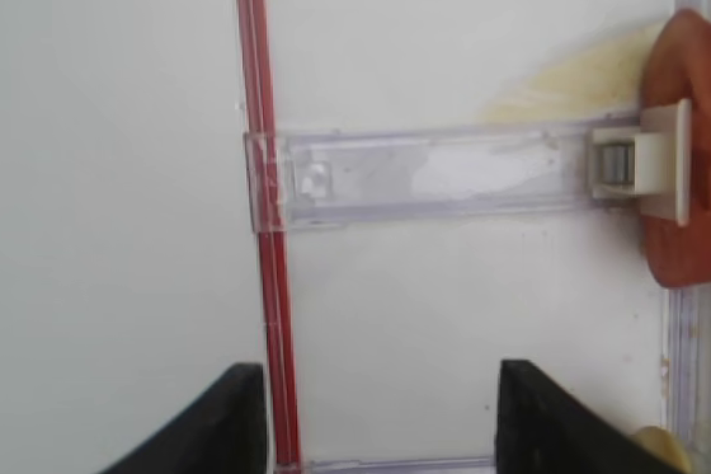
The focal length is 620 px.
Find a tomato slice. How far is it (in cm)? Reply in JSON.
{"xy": [691, 64], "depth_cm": 19.6}
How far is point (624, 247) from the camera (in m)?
0.25
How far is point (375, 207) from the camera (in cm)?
25.2
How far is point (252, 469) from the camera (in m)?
0.11
